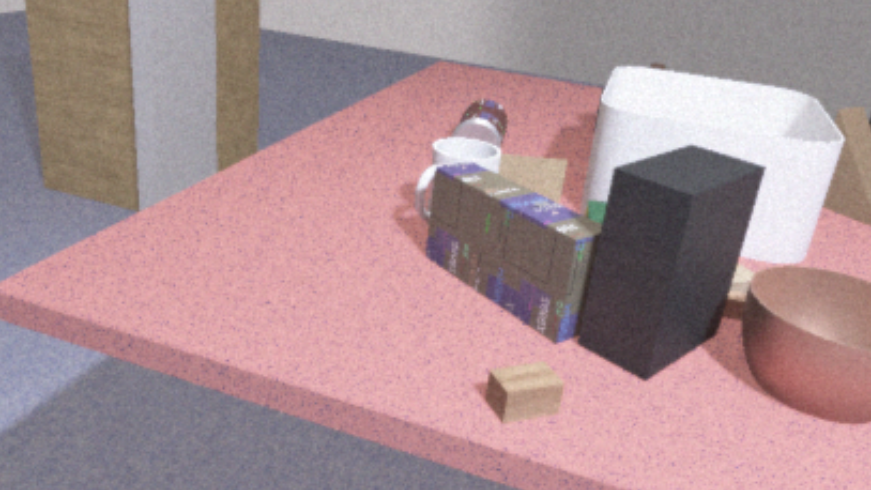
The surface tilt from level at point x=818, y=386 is 76 degrees.
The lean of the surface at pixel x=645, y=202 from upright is 0 degrees.
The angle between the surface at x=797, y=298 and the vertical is 8 degrees.
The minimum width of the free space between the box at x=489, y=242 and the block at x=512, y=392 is 7.0 cm.
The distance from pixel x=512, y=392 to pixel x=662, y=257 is 15.0 cm.
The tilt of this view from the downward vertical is 65 degrees.
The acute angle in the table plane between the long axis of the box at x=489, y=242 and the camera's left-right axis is 52 degrees.
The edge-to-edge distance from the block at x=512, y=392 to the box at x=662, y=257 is 7.8 cm.
